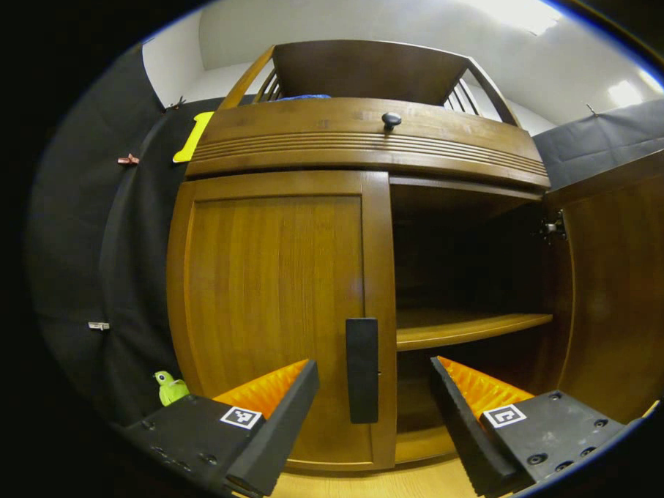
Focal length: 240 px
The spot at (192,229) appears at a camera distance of 0.261 meters.
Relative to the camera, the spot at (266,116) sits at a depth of 0.295 meters.
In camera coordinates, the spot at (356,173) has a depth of 0.268 meters.
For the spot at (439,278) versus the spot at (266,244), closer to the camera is the spot at (266,244).
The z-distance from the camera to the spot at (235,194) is 0.266 meters.
